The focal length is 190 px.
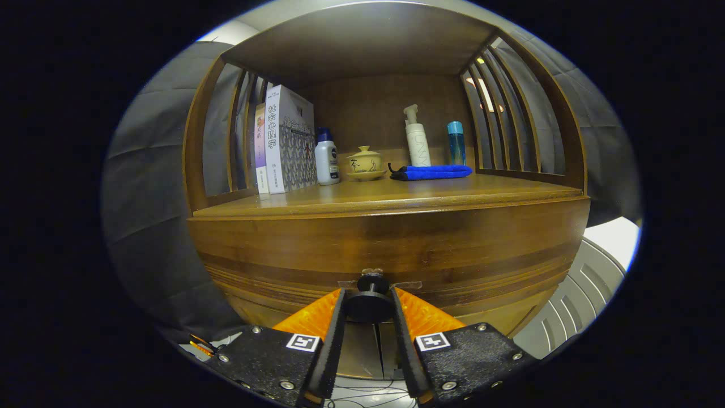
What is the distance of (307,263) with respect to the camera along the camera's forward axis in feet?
0.54

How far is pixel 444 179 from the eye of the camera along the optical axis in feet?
0.94

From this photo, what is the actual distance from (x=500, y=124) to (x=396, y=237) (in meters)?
0.36

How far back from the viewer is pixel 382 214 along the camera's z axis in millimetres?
145

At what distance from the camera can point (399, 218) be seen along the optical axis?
14.4cm

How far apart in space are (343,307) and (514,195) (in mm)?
181

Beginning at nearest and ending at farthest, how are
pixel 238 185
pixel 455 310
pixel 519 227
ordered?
pixel 519 227, pixel 455 310, pixel 238 185

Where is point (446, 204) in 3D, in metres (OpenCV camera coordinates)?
(0.064, -0.006, 0.139)

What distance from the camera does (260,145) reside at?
31.9cm

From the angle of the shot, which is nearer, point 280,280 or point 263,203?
point 280,280

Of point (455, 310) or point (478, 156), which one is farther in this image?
point (478, 156)

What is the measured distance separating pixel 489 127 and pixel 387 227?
0.39m

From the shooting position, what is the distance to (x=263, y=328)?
0.06m

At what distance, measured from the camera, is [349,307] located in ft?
0.39

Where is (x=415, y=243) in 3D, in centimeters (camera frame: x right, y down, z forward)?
(3.9, 3.0, 14.7)

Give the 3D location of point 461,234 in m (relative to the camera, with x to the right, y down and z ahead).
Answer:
(0.079, 0.022, 0.140)

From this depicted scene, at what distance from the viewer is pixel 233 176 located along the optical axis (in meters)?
0.27

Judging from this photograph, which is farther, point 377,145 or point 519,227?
point 377,145

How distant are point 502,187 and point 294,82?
0.58 meters

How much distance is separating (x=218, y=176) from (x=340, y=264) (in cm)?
28.1

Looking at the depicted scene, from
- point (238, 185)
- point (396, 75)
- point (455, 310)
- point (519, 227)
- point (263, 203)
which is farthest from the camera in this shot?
point (396, 75)

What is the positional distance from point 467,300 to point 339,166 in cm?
44.3

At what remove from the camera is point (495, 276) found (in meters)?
0.14
